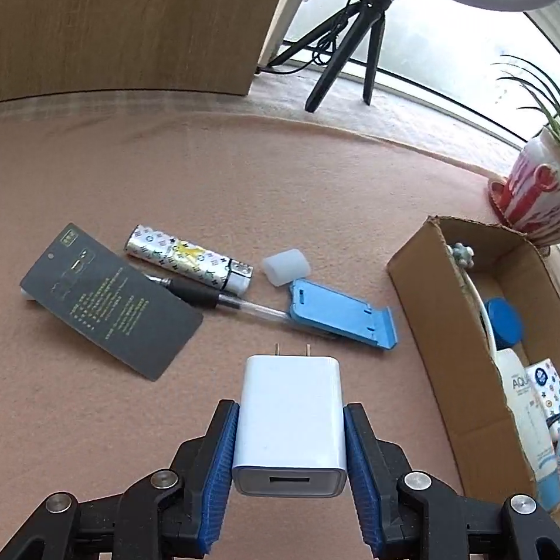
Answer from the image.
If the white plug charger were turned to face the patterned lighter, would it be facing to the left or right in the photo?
left
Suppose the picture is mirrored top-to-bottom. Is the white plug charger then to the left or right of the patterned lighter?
right
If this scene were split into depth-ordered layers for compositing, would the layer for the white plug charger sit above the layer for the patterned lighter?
yes
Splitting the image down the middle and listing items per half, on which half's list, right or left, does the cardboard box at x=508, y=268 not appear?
left
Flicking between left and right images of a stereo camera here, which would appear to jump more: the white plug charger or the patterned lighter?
the white plug charger
